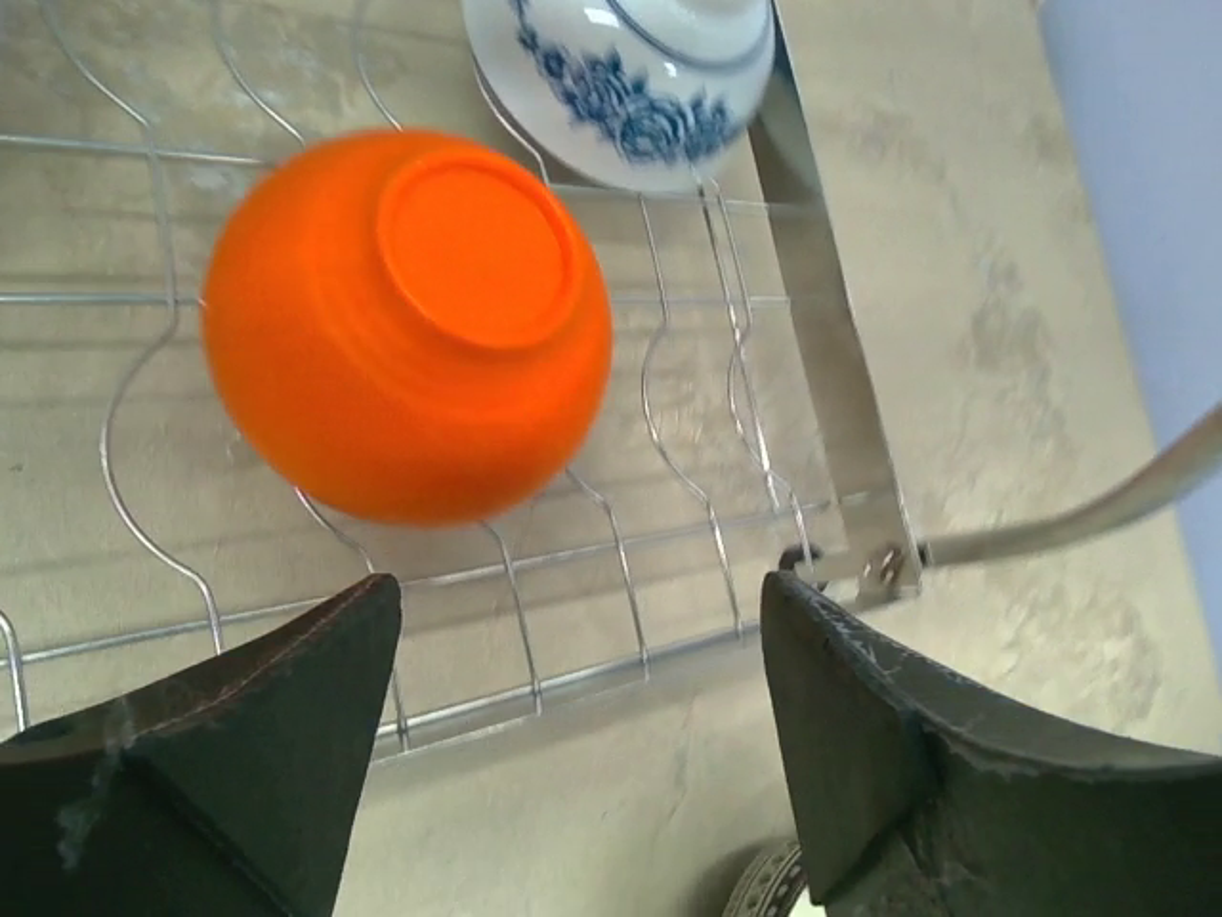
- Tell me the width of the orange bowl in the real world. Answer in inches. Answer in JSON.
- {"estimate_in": 3.9}
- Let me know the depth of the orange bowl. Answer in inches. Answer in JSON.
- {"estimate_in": 6.2}
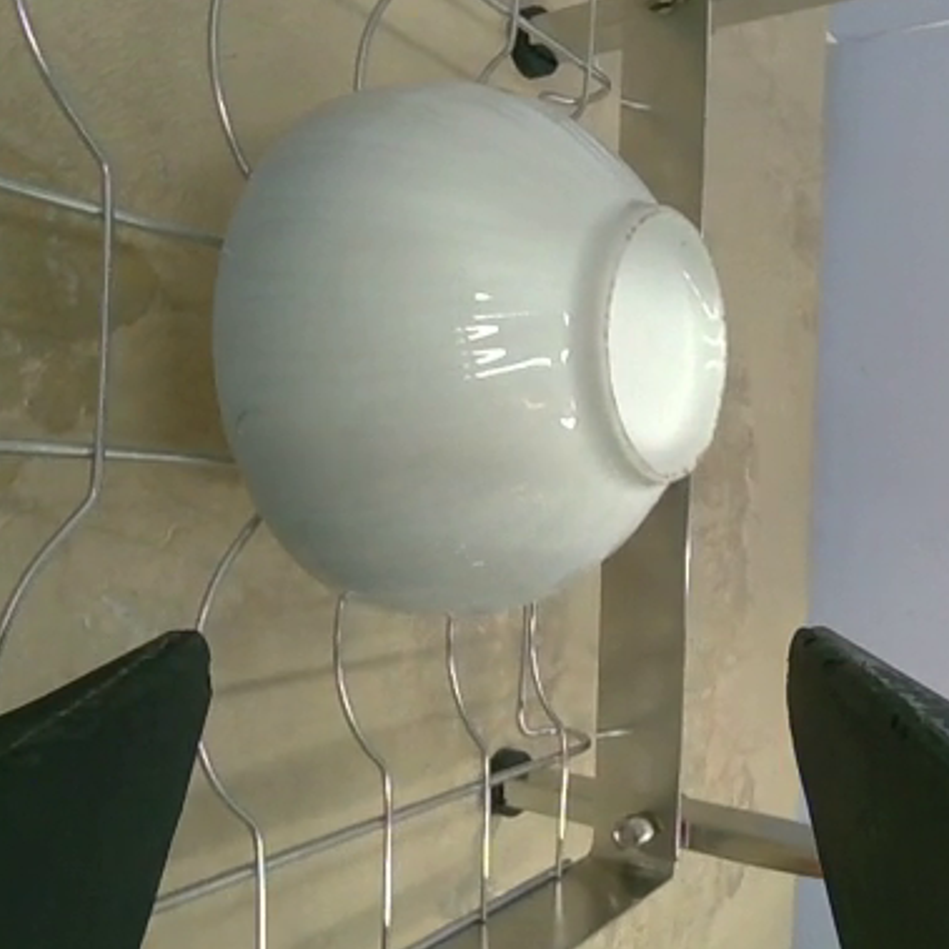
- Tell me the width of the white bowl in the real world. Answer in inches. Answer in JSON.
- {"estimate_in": 3.9}
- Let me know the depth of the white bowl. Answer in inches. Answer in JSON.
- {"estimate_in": 6.3}
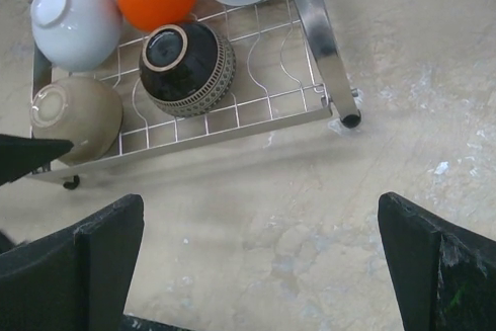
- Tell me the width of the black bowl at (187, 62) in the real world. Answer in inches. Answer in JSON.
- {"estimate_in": 4.1}
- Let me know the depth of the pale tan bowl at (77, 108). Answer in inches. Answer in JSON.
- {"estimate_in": 17.4}
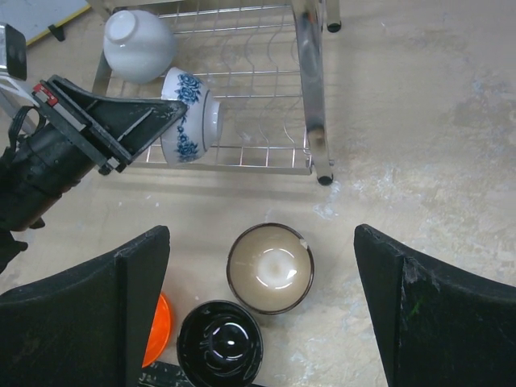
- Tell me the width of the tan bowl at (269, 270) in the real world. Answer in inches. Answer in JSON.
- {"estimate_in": 4.4}
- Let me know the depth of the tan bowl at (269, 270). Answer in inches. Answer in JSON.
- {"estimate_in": 17.5}
